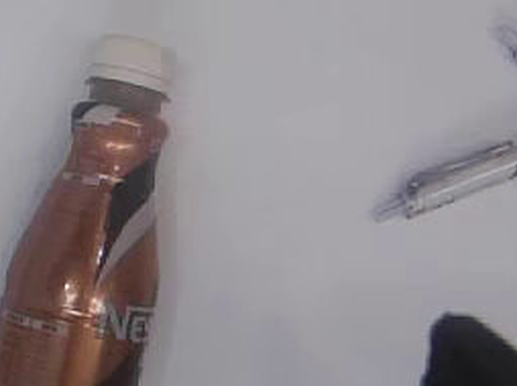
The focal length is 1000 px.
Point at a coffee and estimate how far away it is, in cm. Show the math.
Position in the image: (84, 305)
Edges: (15, 248), (157, 283)
Span in pixels = √((157 - 15)² + (283 - 248)²) = 146 px
Real span ≈ 5.4 cm
Depth = focal length · real span / span in pixels = 1000 · 5.4 / 146 = 37.0 cm
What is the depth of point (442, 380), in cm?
10.9
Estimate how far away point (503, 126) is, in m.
0.410
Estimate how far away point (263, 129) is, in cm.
41.0
